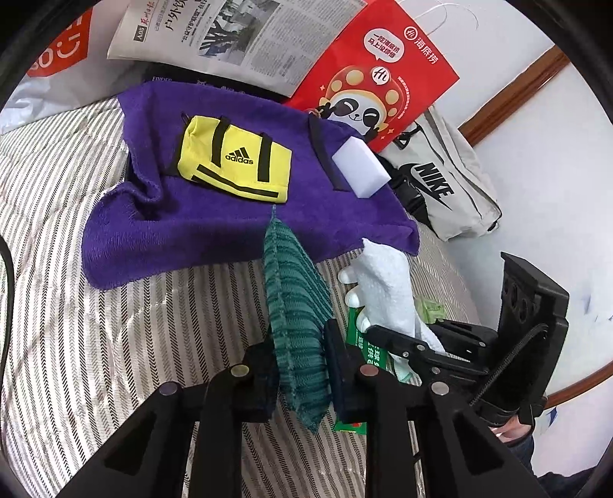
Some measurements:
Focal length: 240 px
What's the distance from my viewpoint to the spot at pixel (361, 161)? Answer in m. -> approximately 0.297 metres
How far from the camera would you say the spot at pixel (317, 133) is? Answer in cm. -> approximately 30.8 centimetres
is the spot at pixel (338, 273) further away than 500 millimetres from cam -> no
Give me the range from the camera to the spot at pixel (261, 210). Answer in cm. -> approximately 20.4 centimetres
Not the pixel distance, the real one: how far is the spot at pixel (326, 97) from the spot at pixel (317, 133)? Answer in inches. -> approximately 2.6 inches
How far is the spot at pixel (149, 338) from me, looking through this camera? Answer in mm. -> approximately 114 millimetres
